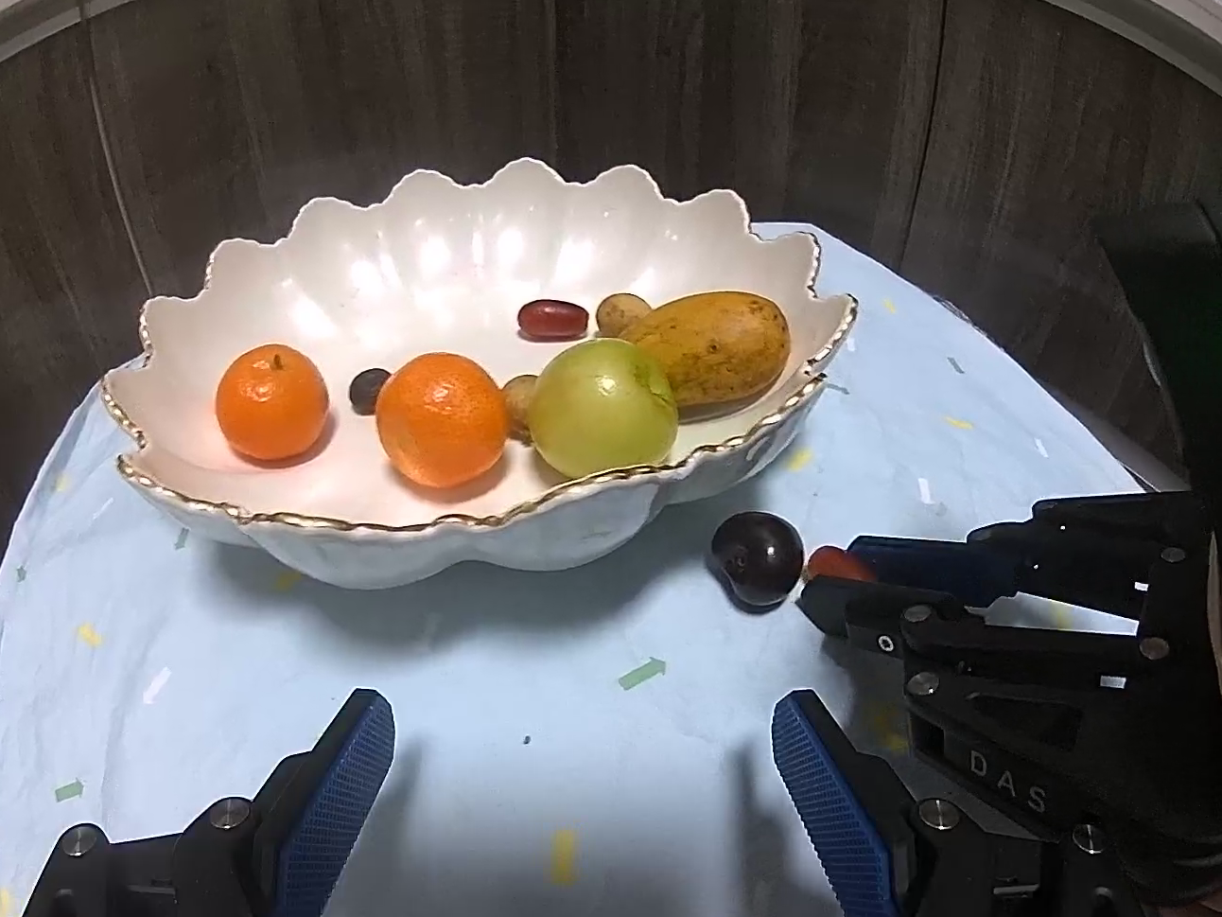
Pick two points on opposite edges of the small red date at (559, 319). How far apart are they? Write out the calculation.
Real size: about 3.2 cm
Opposite edges: (517, 319), (588, 319)
Apparent size = 588 - 517 = 71 px
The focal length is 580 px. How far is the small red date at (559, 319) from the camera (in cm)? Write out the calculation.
Distance from the camera = focal length * real size / apparent size = 580 * 3.2 / 71 = 26.1 cm
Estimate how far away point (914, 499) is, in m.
0.20
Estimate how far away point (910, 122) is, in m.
0.30
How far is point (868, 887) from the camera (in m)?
0.07
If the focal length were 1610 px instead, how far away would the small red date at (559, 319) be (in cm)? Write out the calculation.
Distance from the camera = focal length * real size / apparent size = 1610 * 3.2 / 71 = 72.6 cm
